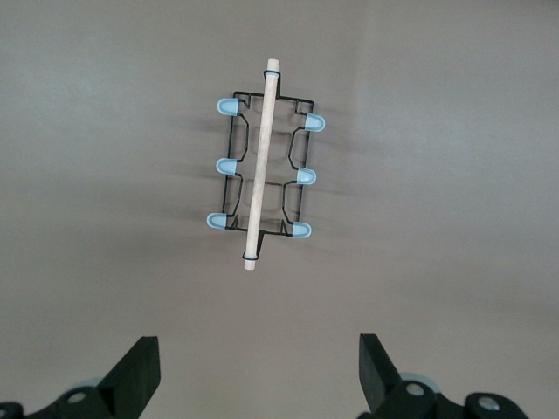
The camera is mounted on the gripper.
Measured from the camera, the spot at pixel [377, 249] is 59.3cm away.
In camera coordinates, the spot at pixel [470, 204] has a depth of 58.2cm.
In the depth comparison of the spot at pixel [217, 30] and the spot at pixel [541, 353], the closer one is the spot at pixel [217, 30].
The 3D distance between the spot at pixel [377, 249] and the spot at pixel [142, 354] comes to 51.1cm.
